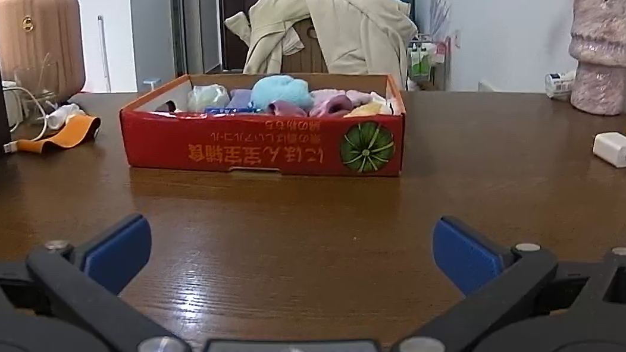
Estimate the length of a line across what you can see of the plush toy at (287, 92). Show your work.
Real span ≈ 8.0 cm
Edges: (252, 91), (310, 93)
Apparent span = √((310 - 252)² + (93 - 91)²) = 58 px
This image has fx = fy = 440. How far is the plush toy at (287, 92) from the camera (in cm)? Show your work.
Distance from the camera = focal length × real span / apparent span = 440 × 8.0 / 58 = 60.7 cm
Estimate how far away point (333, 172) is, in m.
0.474
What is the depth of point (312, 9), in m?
1.343
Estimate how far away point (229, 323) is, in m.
0.259
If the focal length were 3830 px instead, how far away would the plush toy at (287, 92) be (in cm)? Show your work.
Distance from the camera = focal length × real span / apparent span = 3830 × 8.0 / 58 = 528.3 cm
